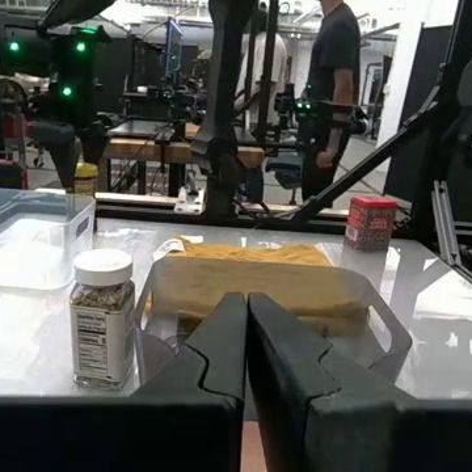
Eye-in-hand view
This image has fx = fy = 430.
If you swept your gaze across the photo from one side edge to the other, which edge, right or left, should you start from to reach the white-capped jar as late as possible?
Right
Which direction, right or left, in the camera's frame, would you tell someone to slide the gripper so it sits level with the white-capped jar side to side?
Left
